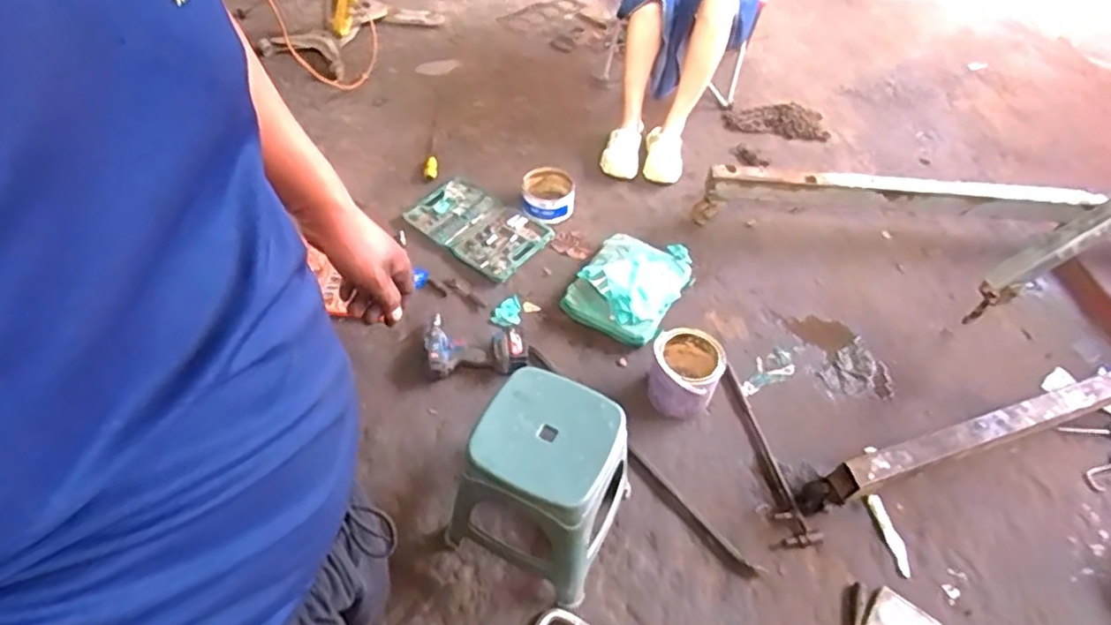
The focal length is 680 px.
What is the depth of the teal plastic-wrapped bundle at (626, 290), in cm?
186.2
